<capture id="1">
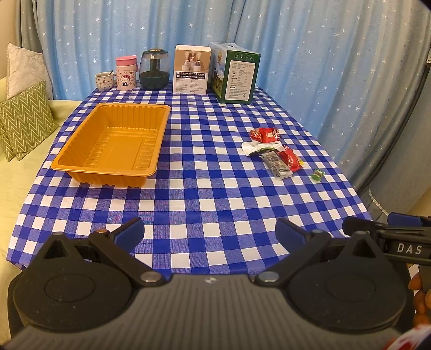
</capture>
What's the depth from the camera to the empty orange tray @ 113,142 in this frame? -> 47 cm.
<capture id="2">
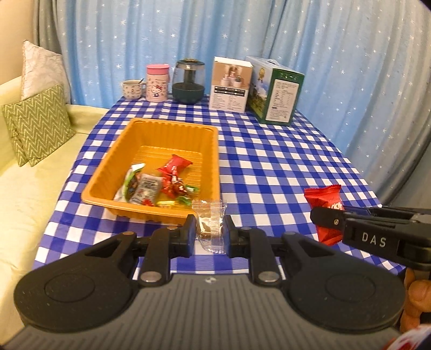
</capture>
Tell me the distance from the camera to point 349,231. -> 12 cm.
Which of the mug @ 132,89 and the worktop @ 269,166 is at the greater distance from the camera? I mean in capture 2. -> The mug.
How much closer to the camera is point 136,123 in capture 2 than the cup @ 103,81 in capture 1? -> 24 cm.
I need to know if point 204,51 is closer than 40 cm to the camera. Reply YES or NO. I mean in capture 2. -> NO.
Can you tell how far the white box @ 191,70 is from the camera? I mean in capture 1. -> 70 cm.
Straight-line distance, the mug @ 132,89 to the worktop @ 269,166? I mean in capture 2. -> 58 cm.
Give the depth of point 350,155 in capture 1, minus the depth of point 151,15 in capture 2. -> 34 cm.
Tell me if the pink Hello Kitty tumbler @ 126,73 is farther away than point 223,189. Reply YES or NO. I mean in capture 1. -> YES.
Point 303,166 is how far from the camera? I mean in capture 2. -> 51 cm.
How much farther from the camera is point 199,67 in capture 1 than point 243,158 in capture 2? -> 18 cm.
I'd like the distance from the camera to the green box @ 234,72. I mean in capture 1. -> 65 cm.
